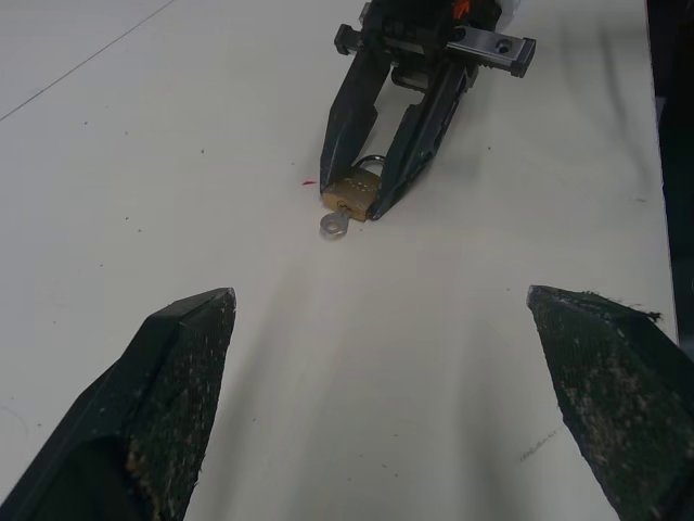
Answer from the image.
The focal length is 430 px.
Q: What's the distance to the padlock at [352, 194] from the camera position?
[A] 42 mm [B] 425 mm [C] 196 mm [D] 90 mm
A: C
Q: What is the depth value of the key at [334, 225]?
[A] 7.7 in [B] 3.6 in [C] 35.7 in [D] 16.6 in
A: A
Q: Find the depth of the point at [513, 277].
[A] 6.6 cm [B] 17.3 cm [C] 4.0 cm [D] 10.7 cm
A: B
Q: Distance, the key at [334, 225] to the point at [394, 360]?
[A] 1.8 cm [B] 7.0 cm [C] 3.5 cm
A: B
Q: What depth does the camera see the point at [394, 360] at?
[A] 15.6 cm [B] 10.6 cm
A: A
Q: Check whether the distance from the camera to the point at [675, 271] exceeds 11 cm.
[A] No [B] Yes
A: B
